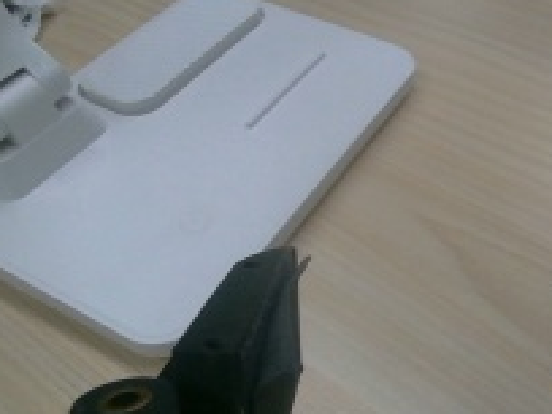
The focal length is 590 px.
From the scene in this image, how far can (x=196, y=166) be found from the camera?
0.22 meters

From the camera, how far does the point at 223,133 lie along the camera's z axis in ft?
0.76

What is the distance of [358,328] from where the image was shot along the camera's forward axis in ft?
0.60

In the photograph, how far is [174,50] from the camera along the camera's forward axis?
10.43 inches

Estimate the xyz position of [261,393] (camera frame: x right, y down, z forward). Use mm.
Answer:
(-2, 24, 74)

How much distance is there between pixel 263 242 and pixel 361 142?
2.44 inches

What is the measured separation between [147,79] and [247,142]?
0.174ft

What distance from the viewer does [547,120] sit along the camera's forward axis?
0.24m

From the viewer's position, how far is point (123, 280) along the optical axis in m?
0.19

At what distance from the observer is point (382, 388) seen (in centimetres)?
16.7

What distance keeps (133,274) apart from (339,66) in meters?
0.12

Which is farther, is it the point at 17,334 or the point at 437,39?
the point at 437,39

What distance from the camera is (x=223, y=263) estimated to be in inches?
7.50

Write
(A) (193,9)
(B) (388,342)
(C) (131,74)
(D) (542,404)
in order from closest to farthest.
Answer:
1. (D) (542,404)
2. (B) (388,342)
3. (C) (131,74)
4. (A) (193,9)

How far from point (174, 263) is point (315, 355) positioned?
5.3cm

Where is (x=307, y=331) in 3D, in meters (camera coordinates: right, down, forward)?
(0.010, 0.039, 0.185)

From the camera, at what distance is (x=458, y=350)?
0.17 m

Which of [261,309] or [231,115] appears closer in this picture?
[261,309]

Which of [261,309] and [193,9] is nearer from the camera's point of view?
[261,309]

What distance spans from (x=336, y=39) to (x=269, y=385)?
8.48 inches

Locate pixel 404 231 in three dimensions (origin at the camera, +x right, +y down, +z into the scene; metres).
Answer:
(0.046, 0.009, 0.206)

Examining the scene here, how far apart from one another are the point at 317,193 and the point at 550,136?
0.10 metres

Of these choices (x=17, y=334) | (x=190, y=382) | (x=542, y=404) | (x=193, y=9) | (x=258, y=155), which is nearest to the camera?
(x=190, y=382)
